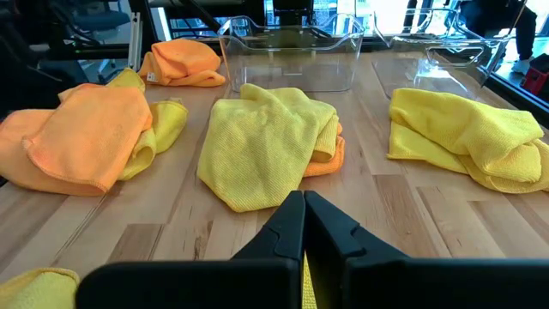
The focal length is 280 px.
Estimate the camera's range to pixel (20, 116). Give it in metres. No need to be exact. -> 0.35
how far away is pixel (41, 211) from pixel (507, 237)
Give it in metres. No need to be exact. -> 0.48
Judging from the image, how far is pixel (63, 119) from pixel (20, 116) in metres? No need to be exact. -> 0.06
Figure out whether pixel (97, 73) or pixel (41, 211) is nearer the camera. -> pixel (41, 211)
How far is it from pixel (97, 73) over to pixel (325, 231) in metres? No need to be exact. -> 0.86
